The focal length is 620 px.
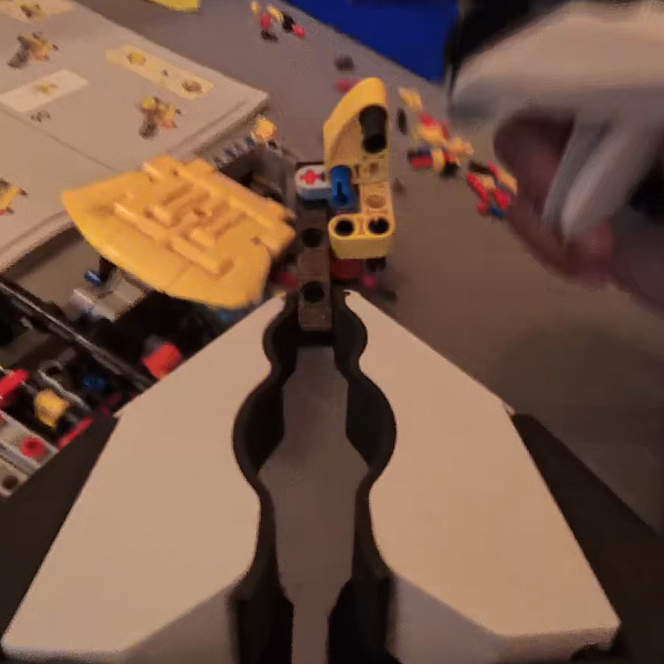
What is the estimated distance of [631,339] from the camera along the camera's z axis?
1.132ft

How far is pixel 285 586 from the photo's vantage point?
197 mm

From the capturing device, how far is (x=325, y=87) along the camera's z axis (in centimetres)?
44.7

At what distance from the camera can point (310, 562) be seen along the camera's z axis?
20.5 cm

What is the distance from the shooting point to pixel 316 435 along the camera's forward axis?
0.240 metres

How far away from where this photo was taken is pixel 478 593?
0.068 meters

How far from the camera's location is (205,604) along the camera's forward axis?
0.066 meters

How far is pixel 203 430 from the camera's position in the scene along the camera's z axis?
0.091 metres
